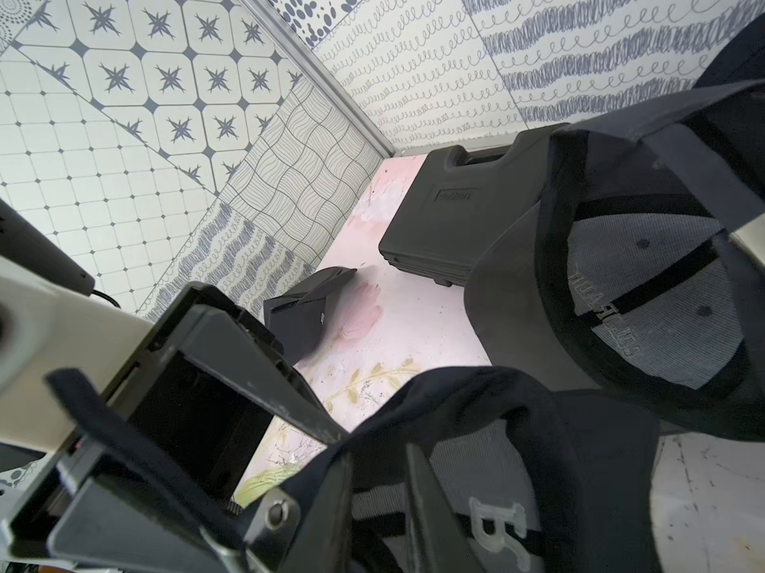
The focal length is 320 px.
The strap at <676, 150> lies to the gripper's right.
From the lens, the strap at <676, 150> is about 17.0 cm away.
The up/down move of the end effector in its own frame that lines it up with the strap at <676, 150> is 6.9 cm up.
